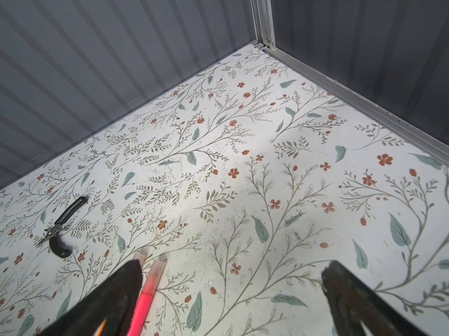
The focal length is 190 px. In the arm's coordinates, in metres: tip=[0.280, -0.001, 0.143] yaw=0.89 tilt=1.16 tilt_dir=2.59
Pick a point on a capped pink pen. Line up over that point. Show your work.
Capped pink pen: at (145, 300)
Spot straight below the gripper: (269, 298)
Gap right in the image ≈ -0.141 m
Gap up in the image ≈ 0.002 m
Image right, in the arm's axes = (cos(yaw), sin(yaw)) = (cos(0.89), sin(0.89)) = (0.629, 0.777)
Image up, in the arm's axes = (-sin(yaw), cos(yaw)) = (-0.777, 0.629)
Move = gap right * image right + gap up * image up = -0.141 * (0.629, 0.777) + 0.002 * (-0.777, 0.629) = (-0.090, -0.108) m
Goal = tip + move = (0.280, -0.001) + (-0.090, -0.108) = (0.190, -0.109) m
Length of the move = sqrt((-0.090)^2 + (-0.108)^2) = 0.141 m
Lined up before the move (within 0.02 m)? 0.141 >= 0.02, so no
